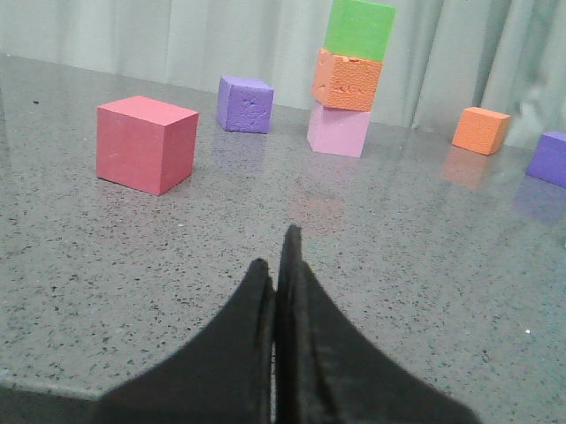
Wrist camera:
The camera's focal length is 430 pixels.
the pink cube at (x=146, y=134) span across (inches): 3.1
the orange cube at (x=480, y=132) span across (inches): 3.2
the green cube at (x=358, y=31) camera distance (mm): 490
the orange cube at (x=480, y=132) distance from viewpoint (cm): 68.0
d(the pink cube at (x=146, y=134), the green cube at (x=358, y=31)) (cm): 27.9
